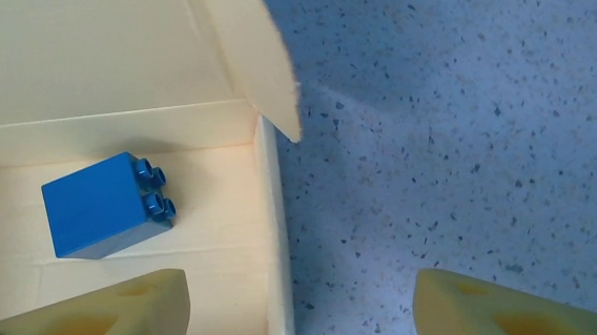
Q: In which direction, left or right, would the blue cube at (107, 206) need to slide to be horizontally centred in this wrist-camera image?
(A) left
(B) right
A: B
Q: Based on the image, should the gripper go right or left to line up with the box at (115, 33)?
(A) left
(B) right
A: A
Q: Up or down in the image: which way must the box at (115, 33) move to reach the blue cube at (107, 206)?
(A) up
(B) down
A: B
